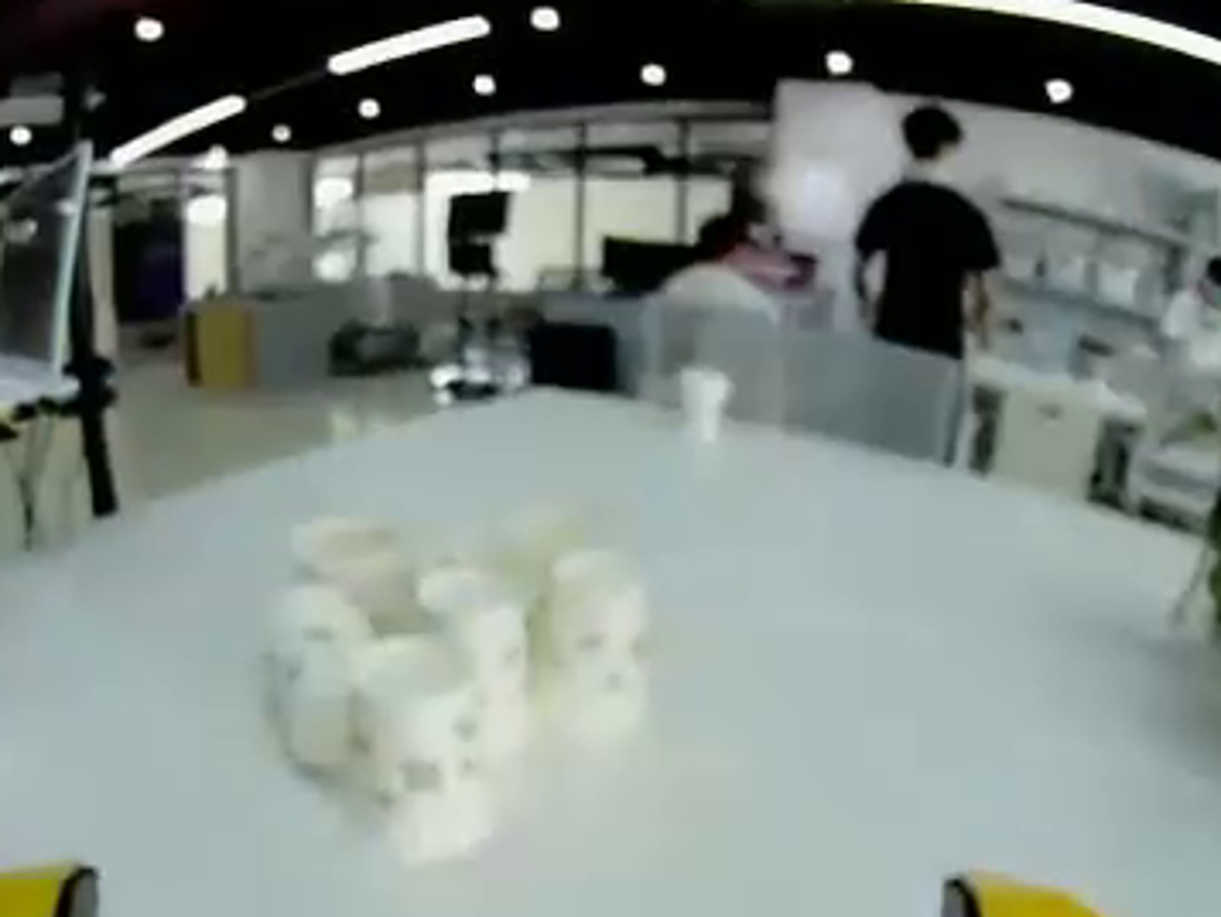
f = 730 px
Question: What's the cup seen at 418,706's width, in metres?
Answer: ~0.055 metres.

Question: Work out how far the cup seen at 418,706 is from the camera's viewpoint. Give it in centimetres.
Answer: ~28.7 centimetres.

